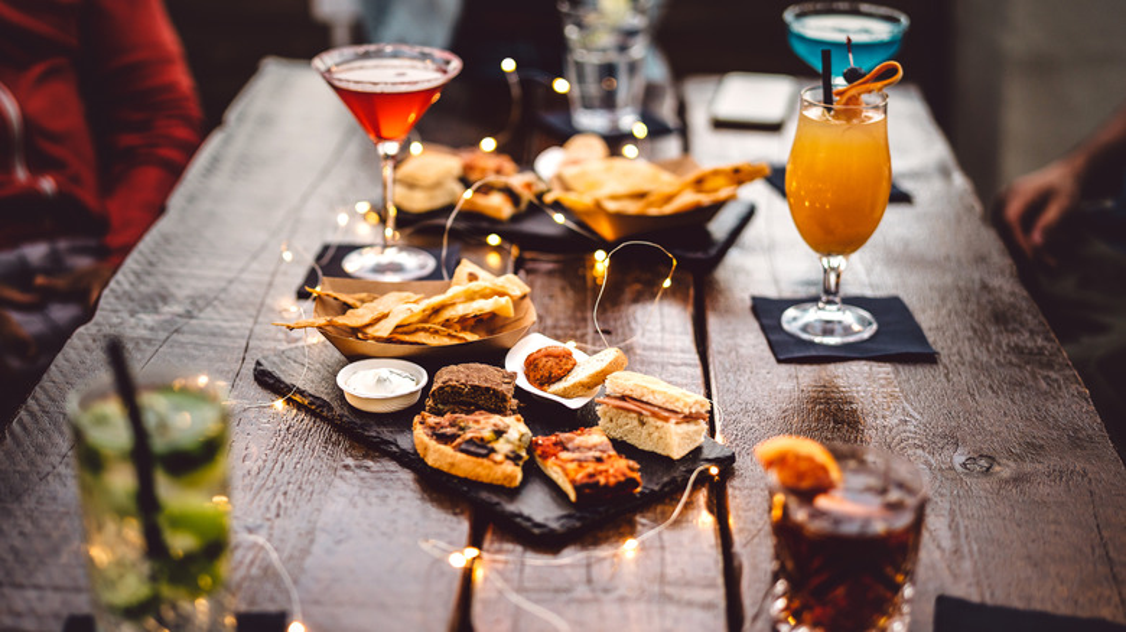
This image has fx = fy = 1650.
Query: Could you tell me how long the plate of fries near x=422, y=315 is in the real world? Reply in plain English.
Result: I'd guess 0.196 metres.
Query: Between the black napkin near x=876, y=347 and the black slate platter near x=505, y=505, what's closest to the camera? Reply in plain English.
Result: The nearer one is the black slate platter.
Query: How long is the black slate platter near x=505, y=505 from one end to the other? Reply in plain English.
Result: Around 0.330 metres long.
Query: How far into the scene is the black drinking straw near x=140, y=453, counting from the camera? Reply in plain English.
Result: Its depth is about 0.907 metres.
